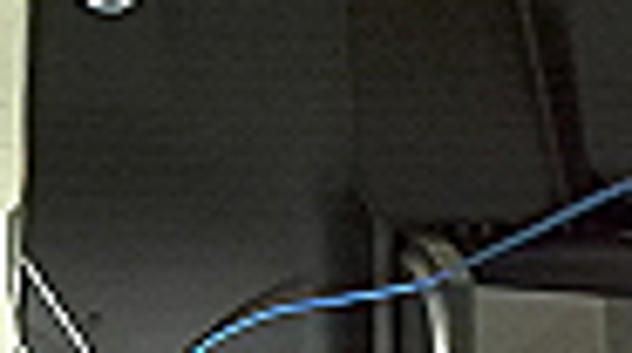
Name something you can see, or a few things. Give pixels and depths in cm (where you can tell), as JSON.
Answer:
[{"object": "metal ring", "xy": [431, 336]}, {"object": "jointed bar", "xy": [594, 322], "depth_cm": 26.7}, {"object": "thin blue wire", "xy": [390, 288]}]

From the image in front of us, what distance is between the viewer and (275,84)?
43.0 cm

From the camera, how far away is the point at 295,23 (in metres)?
0.443

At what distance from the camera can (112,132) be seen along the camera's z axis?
397 mm

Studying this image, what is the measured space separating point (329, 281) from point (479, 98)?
0.712ft

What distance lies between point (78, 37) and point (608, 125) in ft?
1.336

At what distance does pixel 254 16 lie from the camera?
0.437 metres

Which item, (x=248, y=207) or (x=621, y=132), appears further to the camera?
(x=621, y=132)

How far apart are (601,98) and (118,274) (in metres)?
0.396

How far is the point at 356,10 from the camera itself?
0.502 metres

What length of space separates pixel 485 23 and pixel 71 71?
0.344m

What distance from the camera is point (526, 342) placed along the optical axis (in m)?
0.299

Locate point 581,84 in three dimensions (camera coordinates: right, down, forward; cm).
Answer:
(21.1, -7.3, 50.9)

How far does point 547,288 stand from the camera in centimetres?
30.5

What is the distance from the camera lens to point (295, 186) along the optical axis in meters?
0.416

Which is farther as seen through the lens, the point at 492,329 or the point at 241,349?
the point at 241,349

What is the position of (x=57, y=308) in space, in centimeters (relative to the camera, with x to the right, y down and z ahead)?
(-15.8, 8.1, 36.5)
